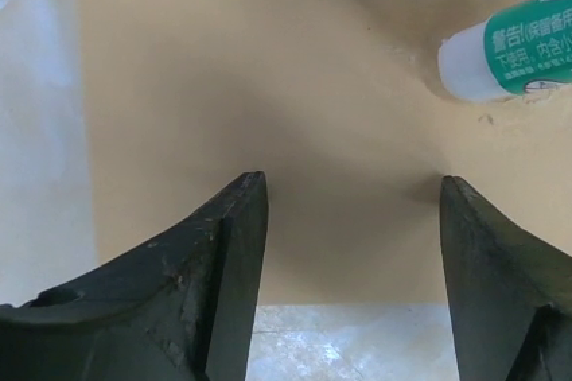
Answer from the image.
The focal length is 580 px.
How far apart are the jaw tips and the small white cap in inches?
Answer:
1.7 inches
Under 5 inches from my fingertips to the green-and-white glue stick?
Answer:
Yes
